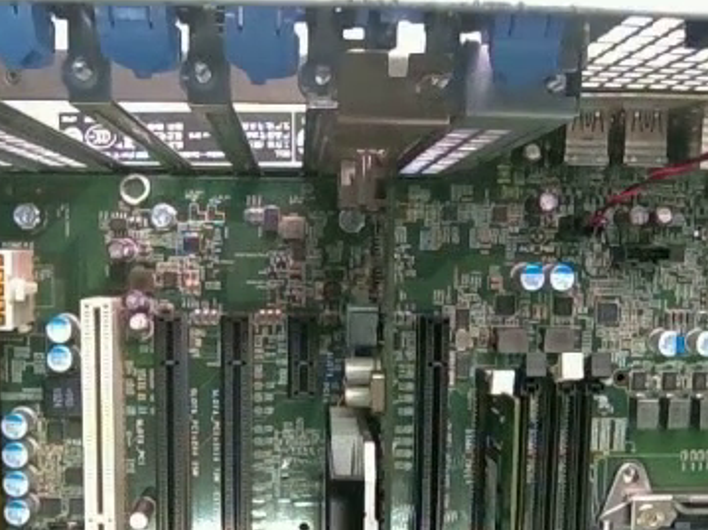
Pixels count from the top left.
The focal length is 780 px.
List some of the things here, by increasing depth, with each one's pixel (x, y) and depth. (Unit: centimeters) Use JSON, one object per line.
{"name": "blue plastic latch", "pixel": [144, 40], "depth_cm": 12.0}
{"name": "blue plastic latch", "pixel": [263, 42], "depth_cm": 12.1}
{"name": "blue plastic latch", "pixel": [523, 48], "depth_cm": 12.1}
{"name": "blue silver capacitor", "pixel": [60, 330], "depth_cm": 23.5}
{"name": "blue silver capacitor", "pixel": [62, 359], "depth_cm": 23.6}
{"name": "blue silver capacitor", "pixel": [16, 483], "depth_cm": 23.7}
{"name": "blue silver capacitor", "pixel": [18, 454], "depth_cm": 23.7}
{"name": "blue silver capacitor", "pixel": [20, 511], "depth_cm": 23.8}
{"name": "blue silver capacitor", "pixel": [563, 276], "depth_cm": 23.8}
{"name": "black memory slot", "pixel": [302, 357], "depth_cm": 24.5}

